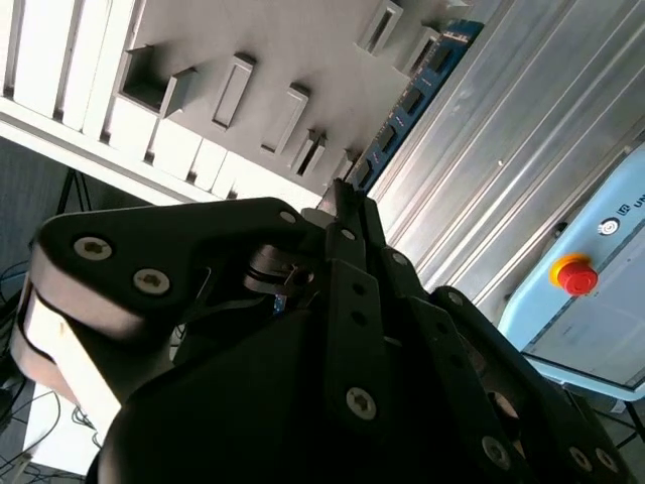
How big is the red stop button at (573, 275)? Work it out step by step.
Real size ≈ 3.7 cm
Edge pixels: (573, 253), (573, 295)
Size in the image = 295 - 253 = 42 px
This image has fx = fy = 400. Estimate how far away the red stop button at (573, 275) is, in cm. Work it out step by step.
Depth = focal length × real size / size in the image = 400 × 3.7 / 42 = 35.2 cm
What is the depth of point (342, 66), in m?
0.306
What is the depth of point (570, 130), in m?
0.335
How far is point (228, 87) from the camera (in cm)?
30.7
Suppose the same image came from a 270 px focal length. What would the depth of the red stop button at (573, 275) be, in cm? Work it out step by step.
Depth = focal length × real size / size in the image = 270 × 3.7 / 42 = 23.8 cm
